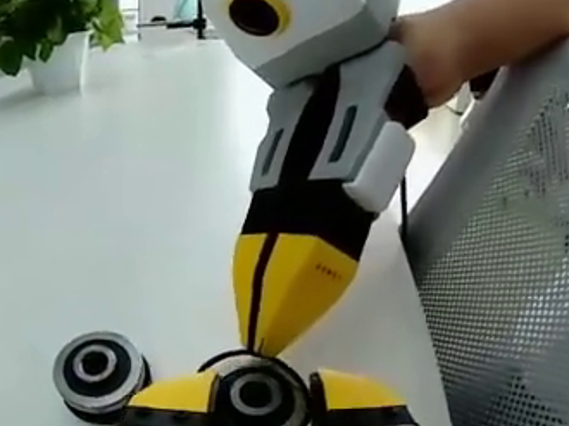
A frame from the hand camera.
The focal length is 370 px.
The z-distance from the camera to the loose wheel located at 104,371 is 5.0 inches.
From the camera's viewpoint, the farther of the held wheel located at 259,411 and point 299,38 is point 299,38.
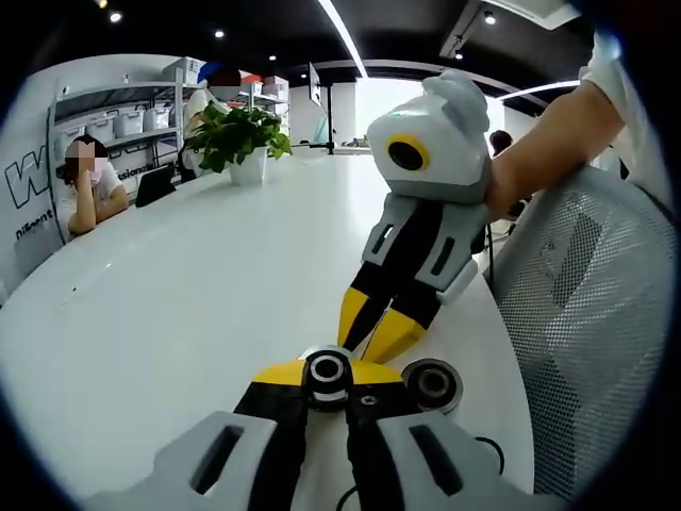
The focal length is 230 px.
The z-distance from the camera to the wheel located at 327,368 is 4.9 inches.
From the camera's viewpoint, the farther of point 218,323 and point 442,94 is point 218,323.
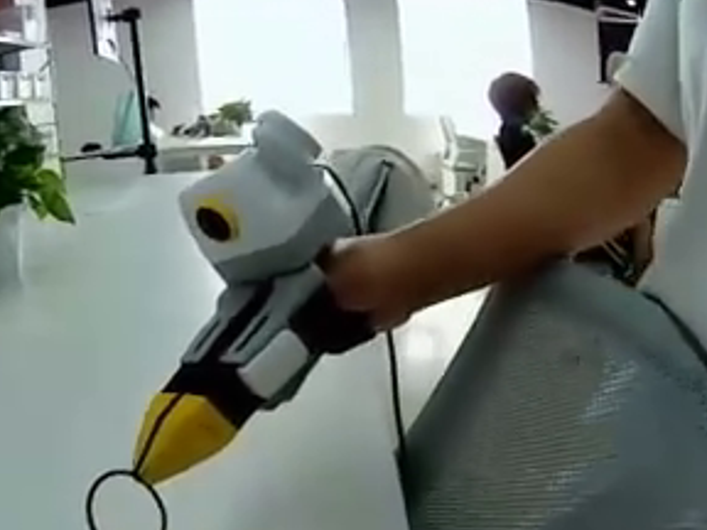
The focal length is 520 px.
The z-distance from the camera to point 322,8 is 213.2 inches.
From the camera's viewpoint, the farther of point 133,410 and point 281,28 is point 281,28.
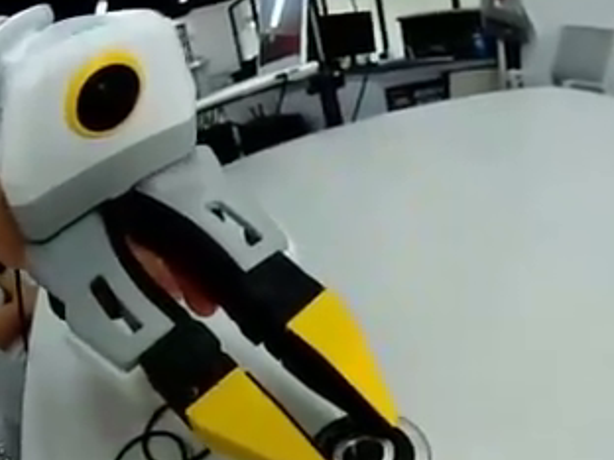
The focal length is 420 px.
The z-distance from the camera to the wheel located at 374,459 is 4.4 inches.
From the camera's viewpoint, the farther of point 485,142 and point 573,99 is point 573,99.
